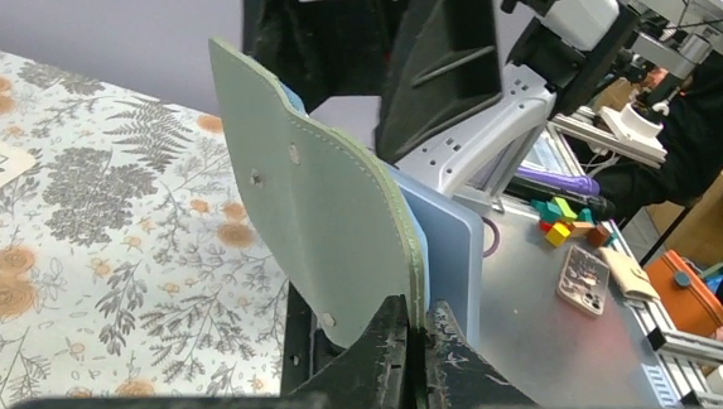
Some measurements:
In camera coordinates, point (685,328) has a depth of 128.7 centimetres.
The Euclidean distance from point (593,53) to point (717,343) measures 52.4 centimetres.
The vector from point (293,142) to point (347,44) has a length of 13.5 centimetres.
Out of point (347,44) and point (293,142), the one further from the camera is point (347,44).
